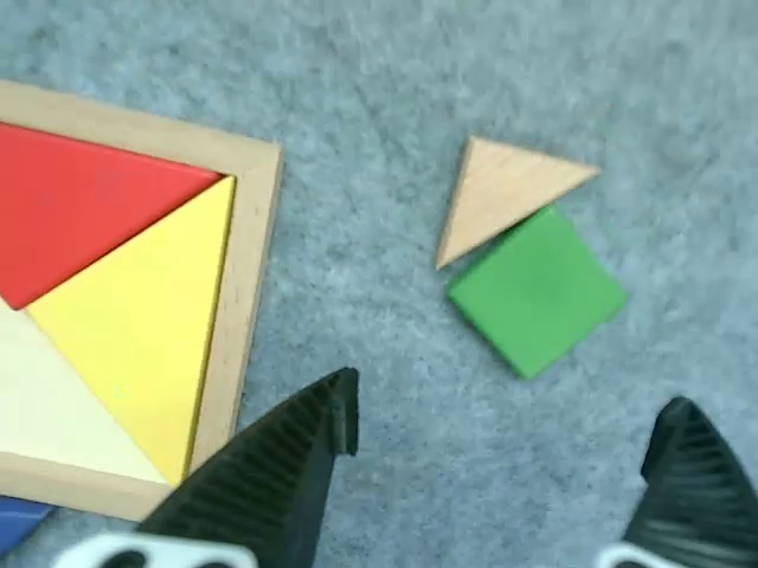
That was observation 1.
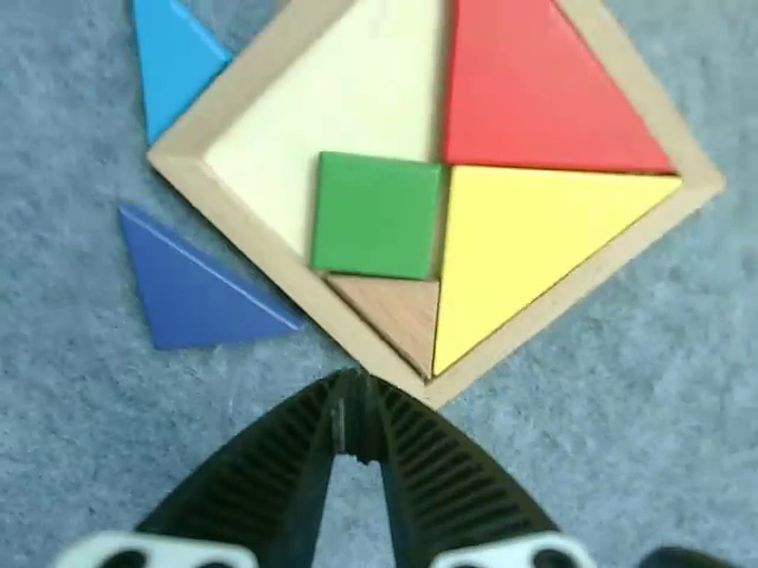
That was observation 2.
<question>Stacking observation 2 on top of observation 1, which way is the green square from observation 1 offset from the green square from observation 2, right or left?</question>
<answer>Right.</answer>
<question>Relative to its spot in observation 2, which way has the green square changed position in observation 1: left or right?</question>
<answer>Right.</answer>
